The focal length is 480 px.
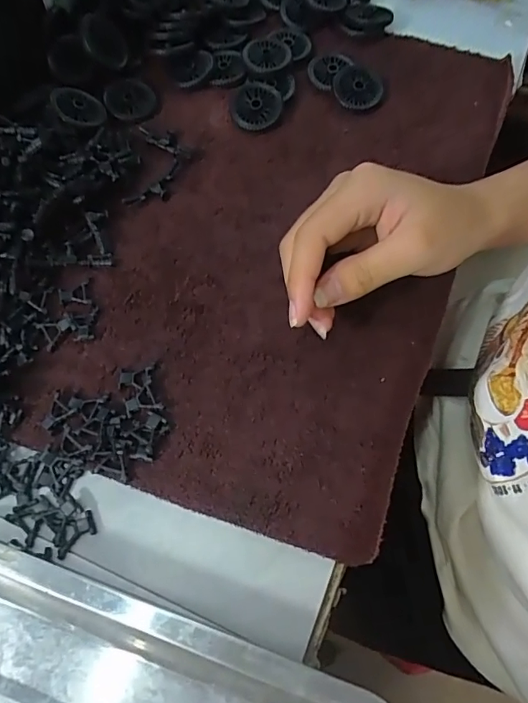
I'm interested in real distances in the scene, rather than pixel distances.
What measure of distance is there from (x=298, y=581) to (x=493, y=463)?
0.514 feet

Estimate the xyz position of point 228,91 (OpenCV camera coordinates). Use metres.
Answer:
(-0.026, -0.191, 0.354)

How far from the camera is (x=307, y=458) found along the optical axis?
0.251 metres

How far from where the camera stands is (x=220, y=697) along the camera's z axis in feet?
0.698

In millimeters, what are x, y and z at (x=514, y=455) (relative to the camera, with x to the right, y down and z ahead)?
(154, 64, 296)

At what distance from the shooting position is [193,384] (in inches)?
10.61

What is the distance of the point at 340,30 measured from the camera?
36.8cm

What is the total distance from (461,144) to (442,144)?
0.050 ft

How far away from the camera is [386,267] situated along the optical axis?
241 mm

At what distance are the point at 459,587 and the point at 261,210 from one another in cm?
30.3

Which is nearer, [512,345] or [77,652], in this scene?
[77,652]

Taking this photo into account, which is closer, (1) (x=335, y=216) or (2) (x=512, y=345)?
(1) (x=335, y=216)

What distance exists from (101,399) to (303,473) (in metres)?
0.117

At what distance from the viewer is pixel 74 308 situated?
287mm

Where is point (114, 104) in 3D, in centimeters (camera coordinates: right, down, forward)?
(-10.7, -17.7, 34.4)

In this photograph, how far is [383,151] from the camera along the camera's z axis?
33.5 cm

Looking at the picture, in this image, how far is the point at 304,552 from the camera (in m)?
0.237

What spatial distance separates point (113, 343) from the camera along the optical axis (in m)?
0.279

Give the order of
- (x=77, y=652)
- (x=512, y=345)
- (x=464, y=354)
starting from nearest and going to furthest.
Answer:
(x=77, y=652) → (x=512, y=345) → (x=464, y=354)

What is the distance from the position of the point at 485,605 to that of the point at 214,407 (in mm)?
250

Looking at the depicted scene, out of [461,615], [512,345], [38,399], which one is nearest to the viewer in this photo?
[38,399]

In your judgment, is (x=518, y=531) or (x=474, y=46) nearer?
(x=518, y=531)
